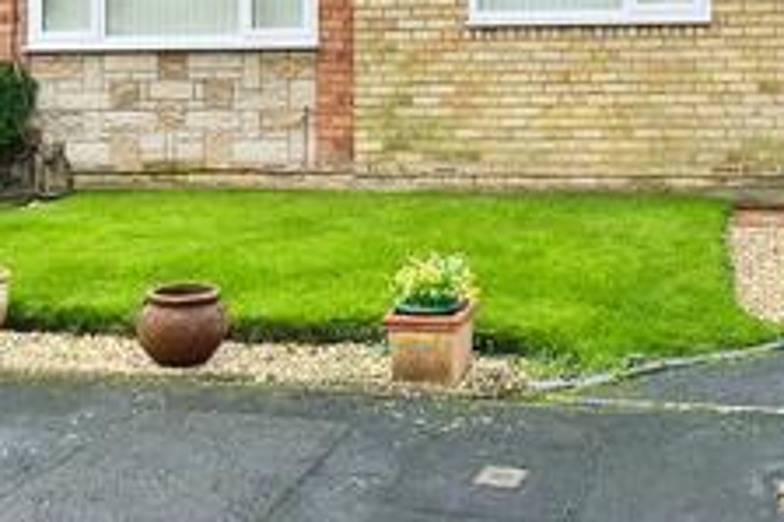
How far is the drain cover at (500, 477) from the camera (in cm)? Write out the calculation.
Opposite edges: (475, 475), (526, 479)
Actual size: about 19.6 cm
Apparent size = sqrt((526 - 475)^2 + (479 - 475)^2) = 51 px
Focal length: about 1400 px
Depth = focal length * actual size / apparent size = 1400 * 19.6 / 51 = 538.0 cm
